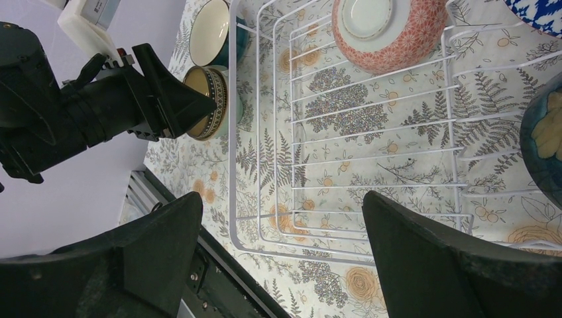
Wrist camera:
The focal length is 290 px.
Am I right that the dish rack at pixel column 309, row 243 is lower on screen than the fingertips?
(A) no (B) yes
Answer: B
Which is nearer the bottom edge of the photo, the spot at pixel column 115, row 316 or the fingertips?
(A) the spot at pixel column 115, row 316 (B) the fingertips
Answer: A
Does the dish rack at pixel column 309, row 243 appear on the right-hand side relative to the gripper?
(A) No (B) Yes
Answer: B
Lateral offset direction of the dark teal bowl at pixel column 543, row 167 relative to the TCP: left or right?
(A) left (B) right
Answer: B
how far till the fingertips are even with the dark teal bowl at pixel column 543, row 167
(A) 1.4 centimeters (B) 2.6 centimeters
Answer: B
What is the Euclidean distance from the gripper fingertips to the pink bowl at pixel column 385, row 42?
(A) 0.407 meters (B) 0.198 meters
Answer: B
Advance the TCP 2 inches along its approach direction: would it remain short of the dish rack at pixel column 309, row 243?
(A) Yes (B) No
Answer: A
